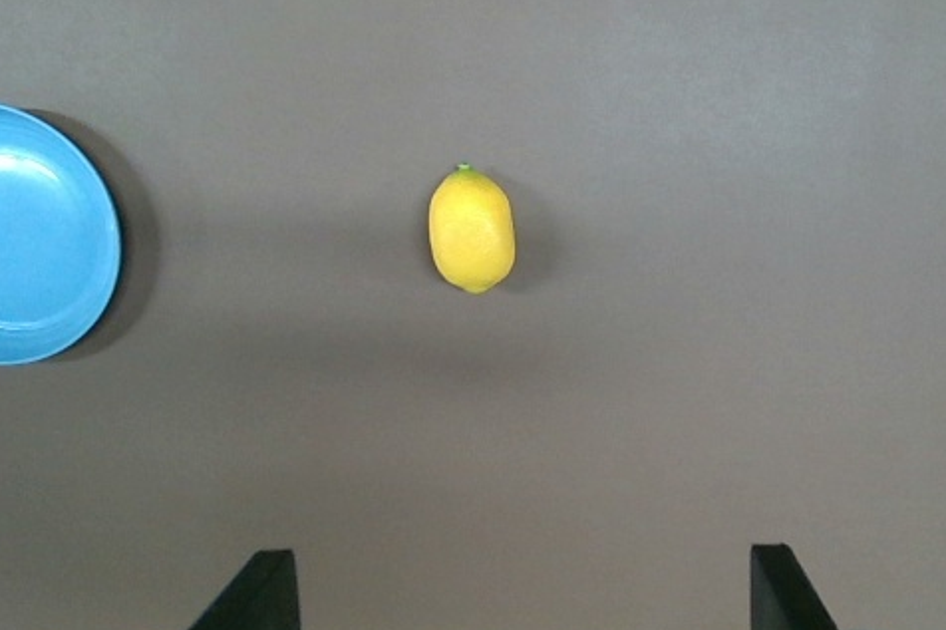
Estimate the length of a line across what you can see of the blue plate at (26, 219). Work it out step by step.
Physical span: about 18.8 cm
Edges: (28, 116), (28, 360)
Apparent span = 360 - 116 = 244 px
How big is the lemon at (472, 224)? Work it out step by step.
Physical span: about 9.0 cm
Edges: (472, 167), (472, 293)
Apparent span = 293 - 167 = 126 px
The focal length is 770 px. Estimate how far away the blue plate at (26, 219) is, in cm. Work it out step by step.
Depth = focal length * physical span / apparent span = 770 * 18.8 / 244 = 59.3 cm
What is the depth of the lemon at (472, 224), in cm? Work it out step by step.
Depth = focal length * physical span / apparent span = 770 * 9.0 / 126 = 55.0 cm
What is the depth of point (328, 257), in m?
0.59
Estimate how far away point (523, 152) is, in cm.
57.6
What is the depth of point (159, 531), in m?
0.64
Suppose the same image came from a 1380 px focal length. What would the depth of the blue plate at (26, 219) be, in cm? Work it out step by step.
Depth = focal length * physical span / apparent span = 1380 * 18.8 / 244 = 106.3 cm
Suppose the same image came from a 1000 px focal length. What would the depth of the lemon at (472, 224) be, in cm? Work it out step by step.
Depth = focal length * physical span / apparent span = 1000 * 9.0 / 126 = 71.4 cm
